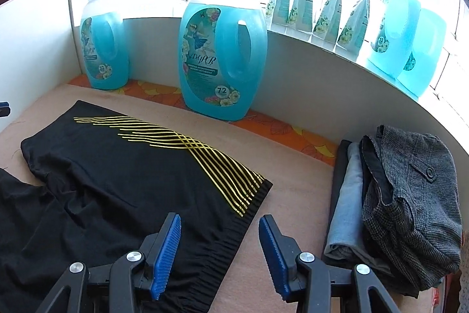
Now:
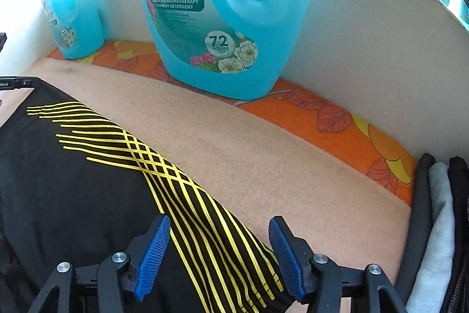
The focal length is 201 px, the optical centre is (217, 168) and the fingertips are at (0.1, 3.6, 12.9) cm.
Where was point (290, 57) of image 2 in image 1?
[254, 98]
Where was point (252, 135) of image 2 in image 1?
[241, 136]
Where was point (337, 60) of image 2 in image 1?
[279, 97]
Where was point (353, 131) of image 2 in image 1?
[292, 133]
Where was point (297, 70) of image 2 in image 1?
[258, 104]
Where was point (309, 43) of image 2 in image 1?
[264, 89]
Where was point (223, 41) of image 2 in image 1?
[224, 90]
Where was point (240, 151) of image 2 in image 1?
[235, 142]
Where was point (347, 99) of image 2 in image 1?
[288, 117]
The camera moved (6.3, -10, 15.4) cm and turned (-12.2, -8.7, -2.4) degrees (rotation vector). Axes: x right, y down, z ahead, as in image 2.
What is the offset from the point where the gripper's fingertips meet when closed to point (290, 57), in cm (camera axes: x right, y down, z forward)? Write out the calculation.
Match in image 1: (254, 98)
Lens distortion: too large to triangulate
Depth by eye: about 18.3 cm
Right of the camera: about 8.0 cm
Down from the camera: about -12.0 cm
Offset = (right, down, depth) - fingertips = (8.0, -12.0, 18.3) - (0.1, 3.6, 12.9) = (7.9, -15.6, 5.4) cm
Would closing now pinch that exact spot? no
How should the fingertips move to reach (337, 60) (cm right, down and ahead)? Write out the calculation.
Match in image 1: (279, 97)
Lens distortion: too large to triangulate
Depth by eye: about 15.3 cm
Right of the camera: about 12.1 cm
Down from the camera: about -10.8 cm
Offset = (right, down, depth) - fingertips = (12.1, -10.8, 15.3) - (0.1, 3.6, 12.9) = (12.0, -14.4, 2.4) cm
Would closing now pinch that exact spot? no
